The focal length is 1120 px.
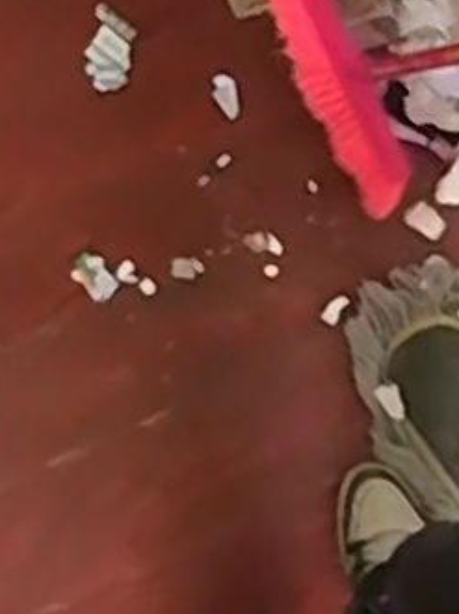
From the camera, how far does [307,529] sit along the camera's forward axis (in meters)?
1.32

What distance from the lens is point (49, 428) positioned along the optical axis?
1.32 m

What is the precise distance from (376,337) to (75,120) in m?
0.47

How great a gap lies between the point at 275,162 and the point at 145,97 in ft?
0.62

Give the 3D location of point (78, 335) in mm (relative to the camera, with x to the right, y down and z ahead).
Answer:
(-181, 34, 1350)

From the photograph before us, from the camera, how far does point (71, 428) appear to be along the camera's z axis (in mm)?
1324

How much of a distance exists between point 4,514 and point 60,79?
53.7 centimetres

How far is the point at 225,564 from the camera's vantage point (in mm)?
1306

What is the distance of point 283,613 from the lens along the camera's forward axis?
1.31 metres

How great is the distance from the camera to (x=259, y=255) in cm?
137.2

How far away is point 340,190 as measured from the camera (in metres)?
1.39

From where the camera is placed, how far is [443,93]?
140.2cm

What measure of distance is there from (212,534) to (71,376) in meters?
0.24

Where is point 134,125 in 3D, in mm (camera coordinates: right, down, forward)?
(-122, -232, 1414)

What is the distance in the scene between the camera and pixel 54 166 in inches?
54.79

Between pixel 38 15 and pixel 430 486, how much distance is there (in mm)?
757

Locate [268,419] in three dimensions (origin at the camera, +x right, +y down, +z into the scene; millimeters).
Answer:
(45, 129, 1332)

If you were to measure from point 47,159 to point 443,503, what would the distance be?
2.061 ft
